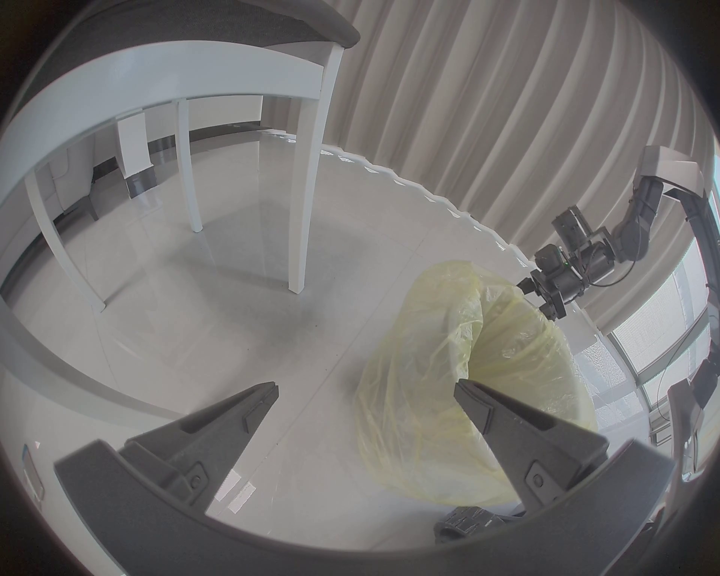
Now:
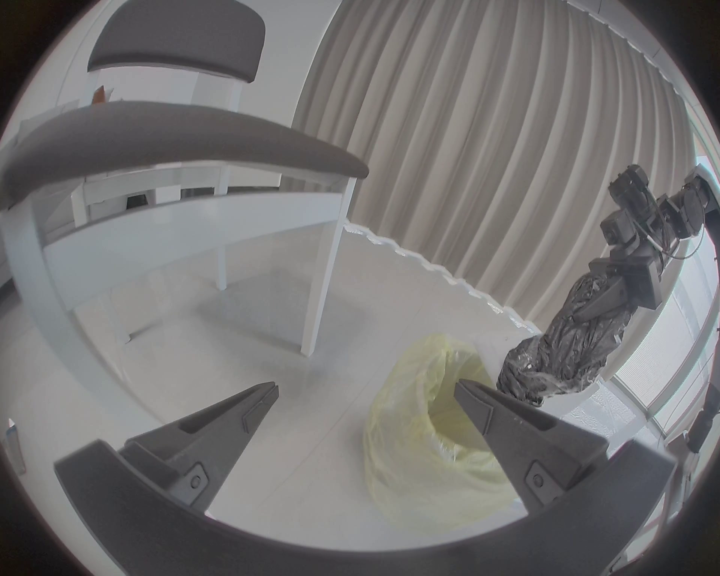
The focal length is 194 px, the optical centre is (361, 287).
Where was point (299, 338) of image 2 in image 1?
[285, 273]
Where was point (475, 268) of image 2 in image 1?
[481, 202]
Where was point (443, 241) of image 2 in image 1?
[447, 170]
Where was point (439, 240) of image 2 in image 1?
[443, 169]
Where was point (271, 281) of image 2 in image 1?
[253, 215]
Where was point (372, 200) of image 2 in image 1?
[366, 124]
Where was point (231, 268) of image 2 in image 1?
[208, 207]
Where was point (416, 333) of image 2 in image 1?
[420, 266]
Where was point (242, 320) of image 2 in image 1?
[220, 261]
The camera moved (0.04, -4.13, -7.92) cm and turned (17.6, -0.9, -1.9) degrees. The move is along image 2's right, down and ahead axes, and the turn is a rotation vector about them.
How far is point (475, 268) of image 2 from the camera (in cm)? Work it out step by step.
Same point in image 1: (481, 202)
Lens distortion: too large to triangulate
Depth ≈ 117.9 cm
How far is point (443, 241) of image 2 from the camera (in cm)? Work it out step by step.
Same point in image 1: (447, 170)
Lens distortion: too large to triangulate
Depth ≈ 121.0 cm
